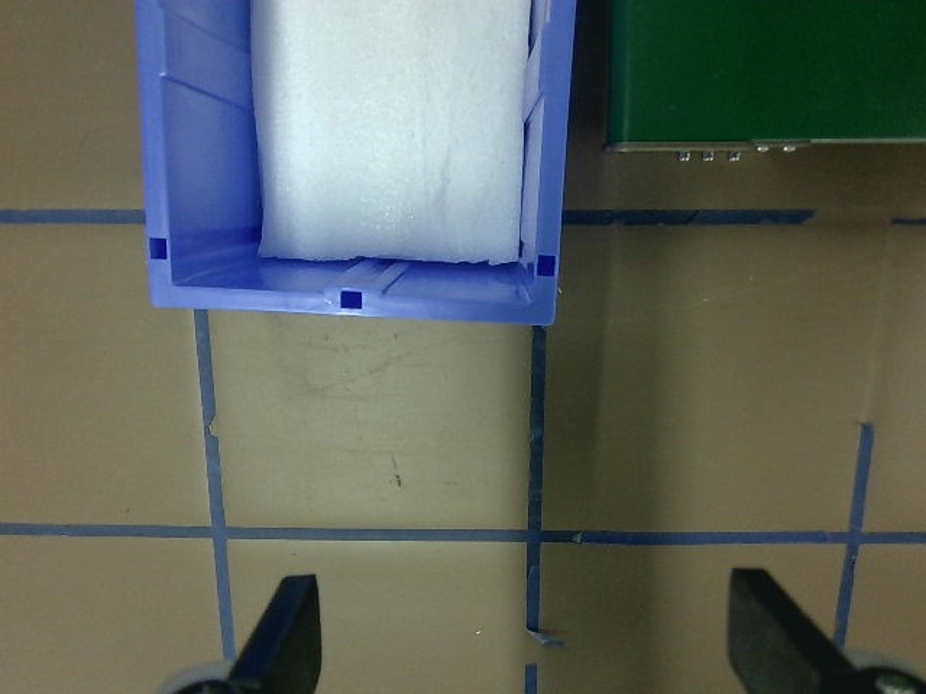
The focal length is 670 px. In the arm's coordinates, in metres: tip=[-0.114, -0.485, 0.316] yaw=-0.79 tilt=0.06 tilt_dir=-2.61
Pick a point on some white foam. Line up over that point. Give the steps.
White foam: pixel (387, 100)
Going straight down, the gripper lands at: (493, 353)
Error right in the picture ≈ -0.064 m
Error up in the picture ≈ 0.166 m
Picture right, in the arm's axes = (cos(yaw), sin(yaw)) = (cos(-0.79), sin(-0.79)) = (0.704, -0.710)
Picture up, in the arm's axes = (-sin(yaw), cos(yaw)) = (0.710, 0.704)
Move = error right × picture right + error up × picture up = -0.064 × (0.704, -0.710) + 0.166 × (0.710, 0.704) = (0.073, 0.162) m
Goal = tip + move = (-0.114, -0.485) + (0.073, 0.162) = (-0.041, -0.323) m
Length of the move = √(0.073² + 0.162²) = 0.178 m
Lined up before the move (within 0.02 m)? 0.178 ≥ 0.02, so no
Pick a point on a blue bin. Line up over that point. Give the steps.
Blue bin: pixel (194, 42)
Going straight down, the gripper lands at: (493, 353)
Error right in the picture ≈ -0.151 m
Error up in the picture ≈ 0.184 m
Picture right, in the arm's axes = (cos(yaw), sin(yaw)) = (cos(-0.79), sin(-0.79)) = (0.704, -0.710)
Picture up, in the arm's axes = (-sin(yaw), cos(yaw)) = (0.710, 0.704)
Move = error right × picture right + error up × picture up = -0.151 × (0.704, -0.710) + 0.184 × (0.710, 0.704) = (0.024, 0.237) m
Goal = tip + move = (-0.114, -0.485) + (0.024, 0.237) = (-0.090, -0.248) m
Length of the move = √(0.024² + 0.237²) = 0.238 m
Lined up before the move (within 0.02 m)? 0.238 ≥ 0.02, so no
